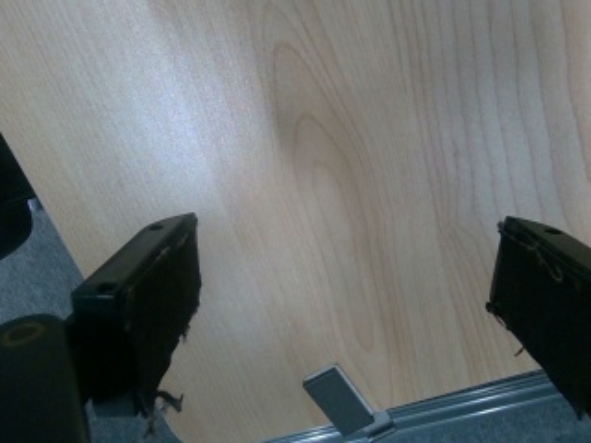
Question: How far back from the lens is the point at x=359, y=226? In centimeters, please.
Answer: 18.9 centimeters

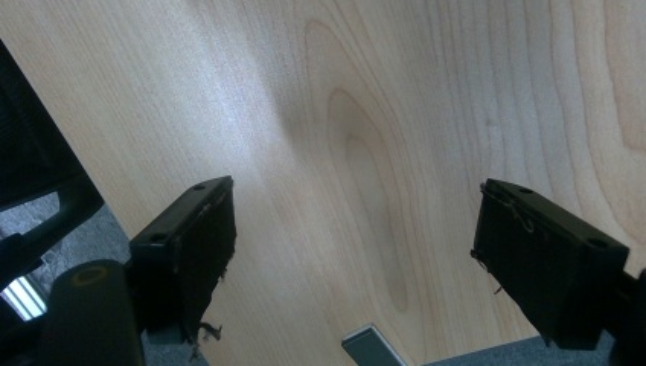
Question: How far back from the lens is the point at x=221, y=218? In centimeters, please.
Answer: 9.3 centimeters

